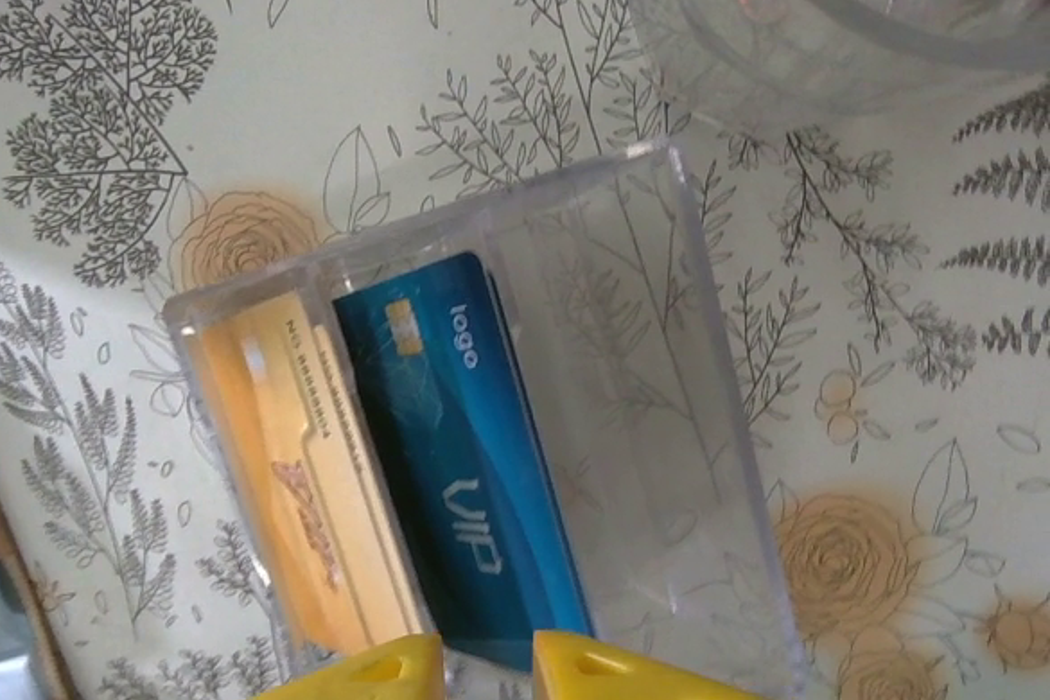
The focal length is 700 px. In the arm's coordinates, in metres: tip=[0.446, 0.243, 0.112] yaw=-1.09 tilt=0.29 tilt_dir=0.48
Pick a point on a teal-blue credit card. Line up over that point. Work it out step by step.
Teal-blue credit card: at (426, 331)
Where the gripper would land: (486, 541)
Error right in the image ~ -0.011 m
Error up in the image ~ 0.042 m
Image right, in the arm's axes = (cos(yaw), sin(yaw)) = (cos(-1.09), sin(-1.09)) = (0.462, -0.887)
Image up, in the arm's axes = (-sin(yaw), cos(yaw)) = (0.887, 0.462)
Move = error right * image right + error up * image up = -0.011 * (0.462, -0.887) + 0.042 * (0.887, 0.462) = (0.032, 0.029) m
New position = tip + move = (0.446, 0.243) + (0.032, 0.029) = (0.478, 0.272) m
Length of the move = sqrt(0.032**2 + 0.029**2) = 0.043 m
Lined up before the move (within 0.02 m)? 0.043 >= 0.02, so no
